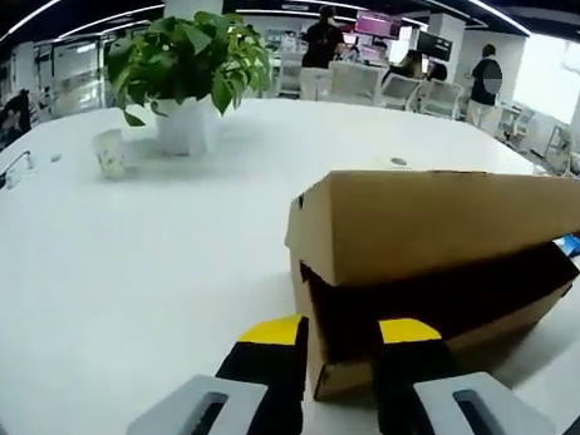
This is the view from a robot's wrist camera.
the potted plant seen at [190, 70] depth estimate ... 0.388 meters
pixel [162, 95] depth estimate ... 0.409 meters
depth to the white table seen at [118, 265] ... 0.283 meters
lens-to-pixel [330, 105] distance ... 0.979 meters
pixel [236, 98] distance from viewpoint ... 0.468 meters
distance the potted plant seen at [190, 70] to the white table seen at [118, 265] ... 0.327 meters
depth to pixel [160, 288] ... 0.264 meters
